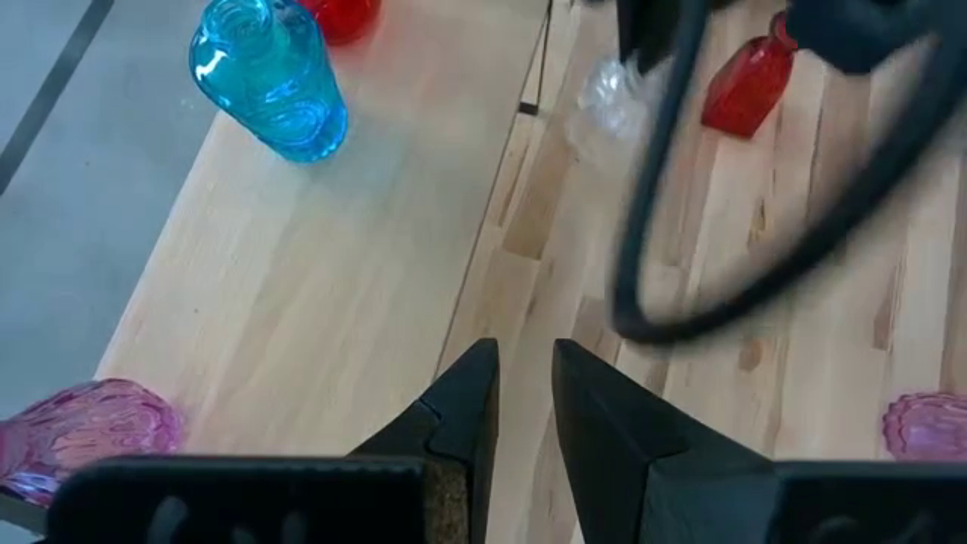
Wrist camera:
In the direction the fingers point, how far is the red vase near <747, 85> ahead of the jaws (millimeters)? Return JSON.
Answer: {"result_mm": 363}
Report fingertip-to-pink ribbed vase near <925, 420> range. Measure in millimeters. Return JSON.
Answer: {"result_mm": 450}
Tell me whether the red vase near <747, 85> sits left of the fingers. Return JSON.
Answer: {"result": false}
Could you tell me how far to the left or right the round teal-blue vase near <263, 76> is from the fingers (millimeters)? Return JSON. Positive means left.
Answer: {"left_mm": 118}
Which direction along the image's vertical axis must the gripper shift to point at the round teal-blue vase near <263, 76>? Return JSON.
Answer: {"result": "up"}
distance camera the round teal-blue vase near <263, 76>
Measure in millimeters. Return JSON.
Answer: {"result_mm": 234}
